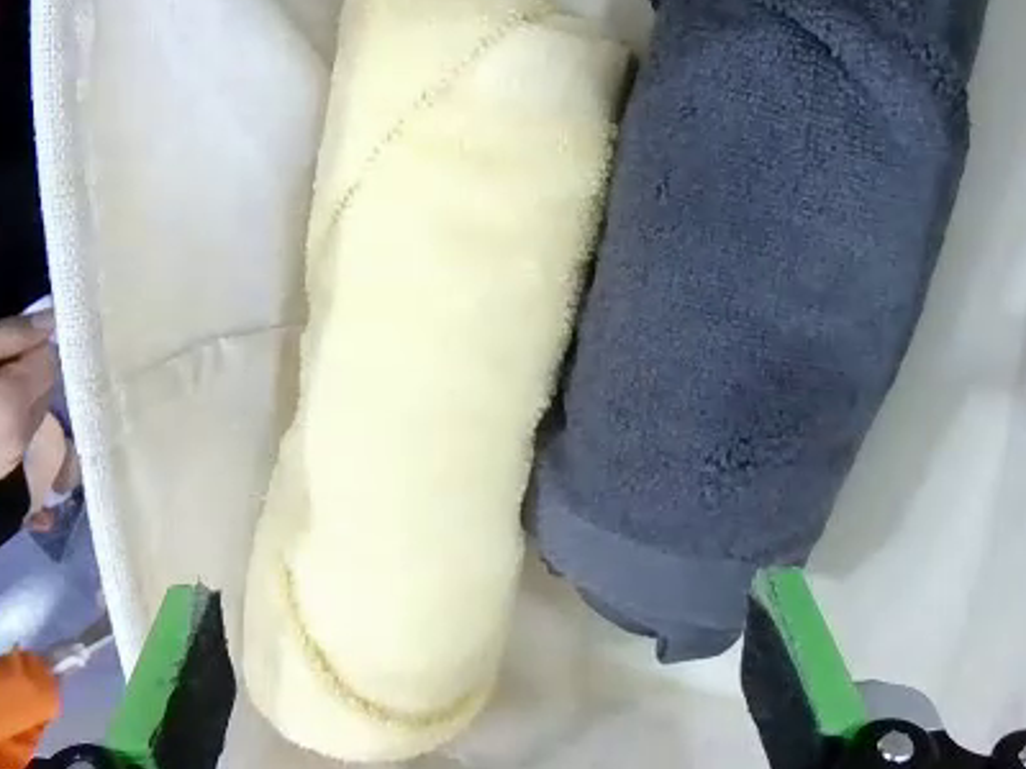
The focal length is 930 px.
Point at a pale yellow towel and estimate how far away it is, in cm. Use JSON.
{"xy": [411, 331], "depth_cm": 22.4}
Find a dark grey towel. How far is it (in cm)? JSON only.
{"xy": [770, 226], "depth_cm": 18.4}
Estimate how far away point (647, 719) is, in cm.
29.4
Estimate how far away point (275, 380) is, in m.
0.255
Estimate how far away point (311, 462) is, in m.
0.239
